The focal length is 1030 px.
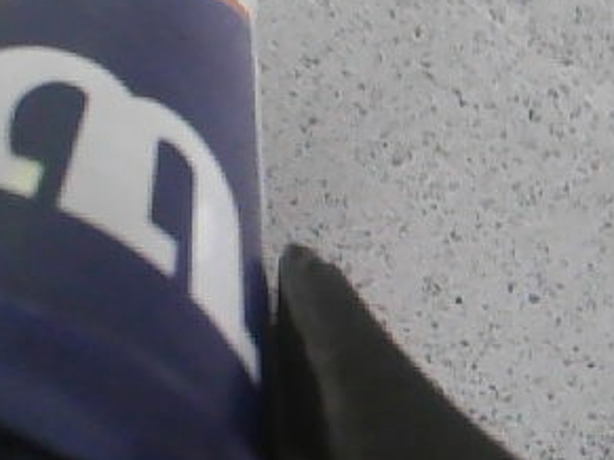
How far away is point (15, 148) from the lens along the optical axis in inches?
3.55

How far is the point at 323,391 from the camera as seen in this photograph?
0.287ft

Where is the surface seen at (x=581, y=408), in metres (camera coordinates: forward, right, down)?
(0.322, 0.080, 0.052)

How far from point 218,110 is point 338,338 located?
3.4 cm

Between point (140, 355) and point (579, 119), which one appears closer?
point (140, 355)

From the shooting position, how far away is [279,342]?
0.106 m

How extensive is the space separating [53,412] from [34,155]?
2.6 centimetres

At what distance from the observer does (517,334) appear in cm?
32.1

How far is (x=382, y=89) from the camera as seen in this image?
0.321 metres

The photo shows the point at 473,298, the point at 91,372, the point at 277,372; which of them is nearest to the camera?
the point at 91,372

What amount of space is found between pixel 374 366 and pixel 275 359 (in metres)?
0.015

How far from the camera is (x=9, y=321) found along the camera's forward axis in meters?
0.077

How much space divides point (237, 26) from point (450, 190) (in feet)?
0.609

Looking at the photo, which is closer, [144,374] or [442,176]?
[144,374]

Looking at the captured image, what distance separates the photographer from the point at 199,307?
0.092m

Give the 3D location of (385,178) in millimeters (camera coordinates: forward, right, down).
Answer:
(318, 24, -16)

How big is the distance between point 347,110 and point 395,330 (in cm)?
6.7

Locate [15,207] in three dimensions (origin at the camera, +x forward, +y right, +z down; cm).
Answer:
(8.4, -2.4, -0.2)

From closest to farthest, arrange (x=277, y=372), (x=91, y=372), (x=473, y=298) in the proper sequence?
(x=91, y=372) → (x=277, y=372) → (x=473, y=298)

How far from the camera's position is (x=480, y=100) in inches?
12.85

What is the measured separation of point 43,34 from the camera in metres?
0.106

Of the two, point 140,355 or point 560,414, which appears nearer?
point 140,355

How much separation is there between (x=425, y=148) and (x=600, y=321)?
7.3cm
